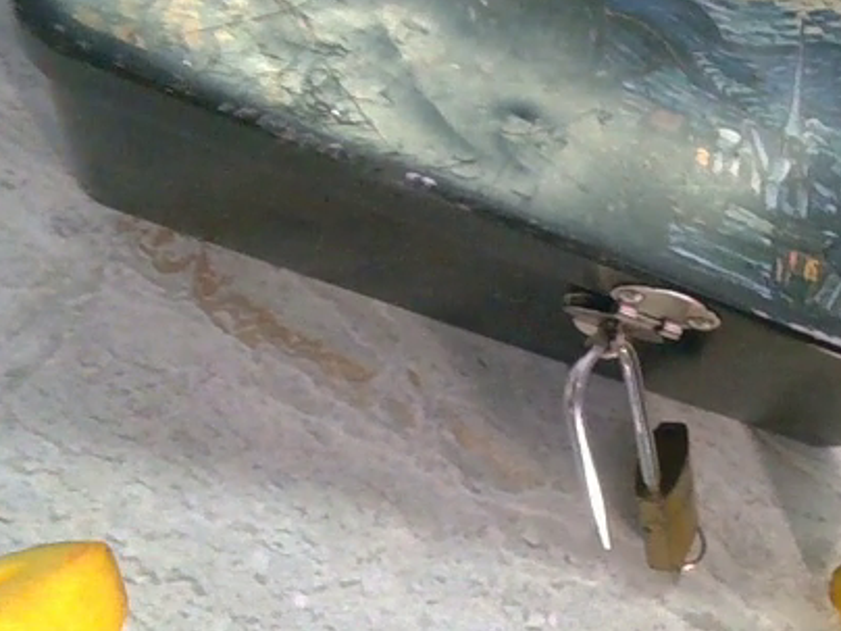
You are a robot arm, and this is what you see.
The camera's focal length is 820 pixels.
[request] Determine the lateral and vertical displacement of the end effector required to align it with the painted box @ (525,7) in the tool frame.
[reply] 0.1 cm left and 5.2 cm up, roughly.
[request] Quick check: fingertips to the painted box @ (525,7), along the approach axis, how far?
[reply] About 8.7 cm.
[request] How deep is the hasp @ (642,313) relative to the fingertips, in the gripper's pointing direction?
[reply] Something like 7.5 cm.
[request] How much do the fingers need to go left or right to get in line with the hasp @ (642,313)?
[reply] Should be 2.3 cm right.
